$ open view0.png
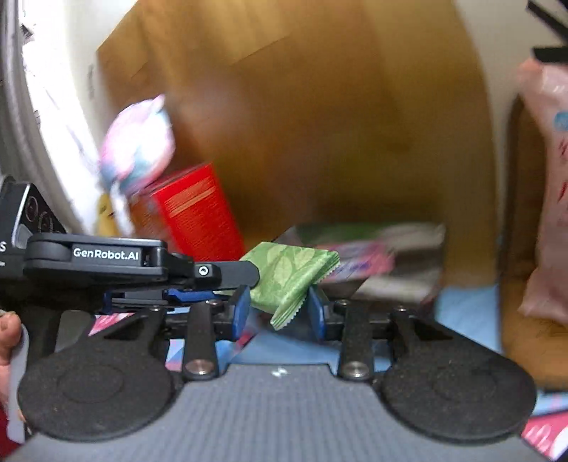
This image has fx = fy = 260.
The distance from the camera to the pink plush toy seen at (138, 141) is 330 mm.
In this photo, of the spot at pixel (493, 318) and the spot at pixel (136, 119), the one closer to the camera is the spot at pixel (493, 318).
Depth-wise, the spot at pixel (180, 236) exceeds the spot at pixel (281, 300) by 179 mm.
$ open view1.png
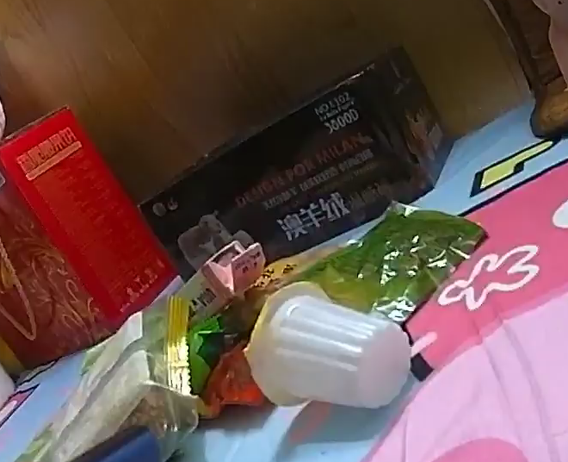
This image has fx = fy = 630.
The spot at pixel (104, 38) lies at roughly 561 mm from the camera.
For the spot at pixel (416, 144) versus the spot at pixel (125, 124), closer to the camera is the spot at pixel (416, 144).
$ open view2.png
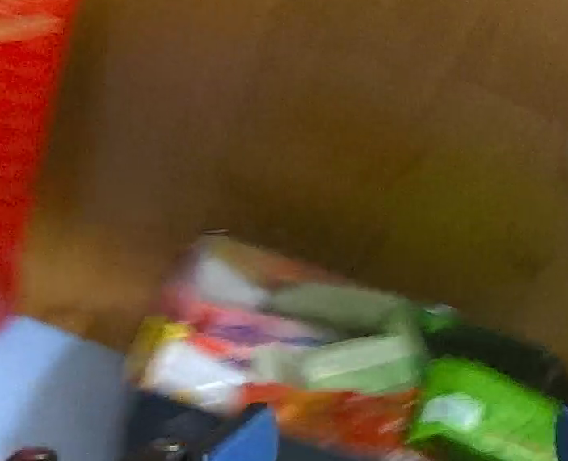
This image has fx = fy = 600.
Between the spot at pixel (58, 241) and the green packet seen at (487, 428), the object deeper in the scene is the spot at pixel (58, 241).
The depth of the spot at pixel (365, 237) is 299 mm.
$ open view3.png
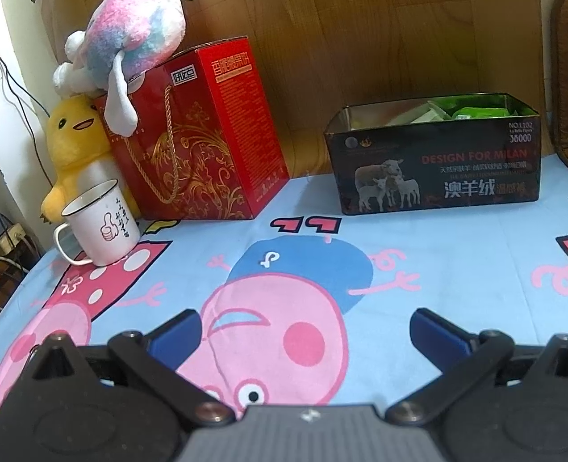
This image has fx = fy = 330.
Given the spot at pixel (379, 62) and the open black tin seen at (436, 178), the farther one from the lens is the spot at pixel (379, 62).
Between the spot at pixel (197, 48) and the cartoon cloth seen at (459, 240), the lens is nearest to the cartoon cloth seen at (459, 240).
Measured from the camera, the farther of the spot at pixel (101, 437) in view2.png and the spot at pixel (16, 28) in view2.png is the spot at pixel (101, 437) in view2.png.
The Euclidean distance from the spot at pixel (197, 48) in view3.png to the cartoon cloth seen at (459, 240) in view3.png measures 295 mm.
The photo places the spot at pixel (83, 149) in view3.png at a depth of 390 mm.
